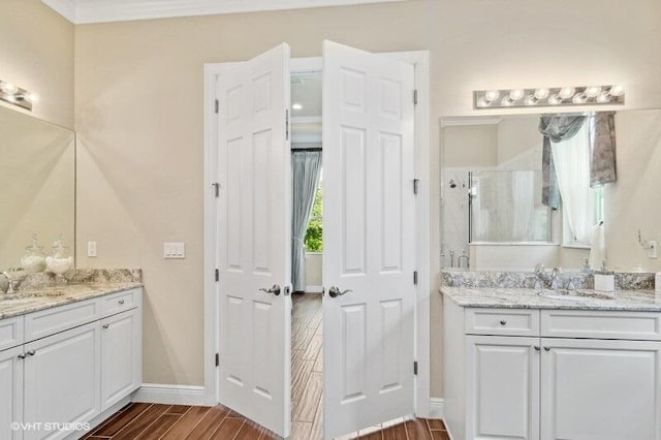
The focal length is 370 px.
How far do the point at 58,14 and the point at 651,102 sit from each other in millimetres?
4265

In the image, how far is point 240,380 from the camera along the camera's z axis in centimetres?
254

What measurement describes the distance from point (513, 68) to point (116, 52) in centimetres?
297

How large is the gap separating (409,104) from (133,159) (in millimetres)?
2111

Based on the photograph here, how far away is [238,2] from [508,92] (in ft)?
6.74

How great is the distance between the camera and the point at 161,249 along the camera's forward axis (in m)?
2.82

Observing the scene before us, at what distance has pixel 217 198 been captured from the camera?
2.70 meters

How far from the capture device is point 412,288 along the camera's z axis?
8.29 ft

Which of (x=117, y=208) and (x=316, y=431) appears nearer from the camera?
(x=316, y=431)

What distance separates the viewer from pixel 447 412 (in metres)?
2.42

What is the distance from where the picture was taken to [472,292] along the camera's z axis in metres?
2.35

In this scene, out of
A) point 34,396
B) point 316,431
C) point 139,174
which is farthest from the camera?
point 139,174

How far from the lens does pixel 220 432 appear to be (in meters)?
2.39

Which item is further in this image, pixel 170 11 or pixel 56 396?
pixel 170 11

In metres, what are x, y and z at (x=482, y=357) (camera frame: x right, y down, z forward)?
(0.84, 0.76, 2.03)

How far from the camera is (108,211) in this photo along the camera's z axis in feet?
9.41

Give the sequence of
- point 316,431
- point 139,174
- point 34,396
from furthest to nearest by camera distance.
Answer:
point 139,174 → point 316,431 → point 34,396

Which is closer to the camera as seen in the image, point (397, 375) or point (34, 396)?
point (34, 396)

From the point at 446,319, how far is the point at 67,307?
235 cm

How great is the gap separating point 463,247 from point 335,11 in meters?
1.92

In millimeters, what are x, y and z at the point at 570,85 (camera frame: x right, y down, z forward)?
(1644, -923, 2531)

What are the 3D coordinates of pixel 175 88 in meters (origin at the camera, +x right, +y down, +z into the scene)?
(-1.19, -1.01, 2.82)

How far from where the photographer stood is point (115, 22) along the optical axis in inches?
113
